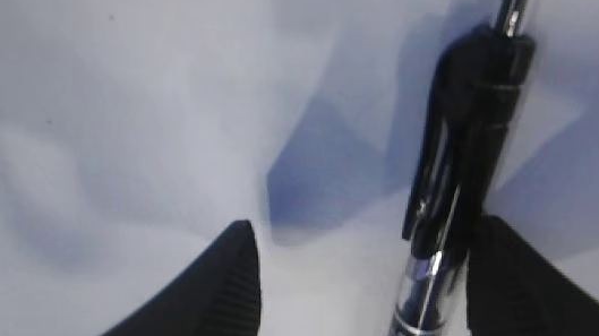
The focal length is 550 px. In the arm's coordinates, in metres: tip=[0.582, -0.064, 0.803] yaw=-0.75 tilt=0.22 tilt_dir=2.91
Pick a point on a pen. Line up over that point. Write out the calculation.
Pen: at (464, 172)
Spot straight below the gripper: (362, 218)
Gap right in the image ≈ 0.021 m
Gap up in the image ≈ 0.020 m
Image right, in the arm's axes = (cos(yaw), sin(yaw)) = (cos(-0.75), sin(-0.75)) = (0.732, -0.682)
Image up, in the arm's axes = (-sin(yaw), cos(yaw)) = (0.682, 0.732)
Move = gap right * image right + gap up * image up = 0.021 * (0.732, -0.682) + 0.020 * (0.682, 0.732) = (0.029, 0.000) m
New position = tip + move = (0.582, -0.064) + (0.029, 0.000) = (0.611, -0.064) m
Length of the move = sqrt(0.029^2 + 0.000^2) = 0.029 m
Already lined up (within 0.02 m)? 0.029 >= 0.02, so no
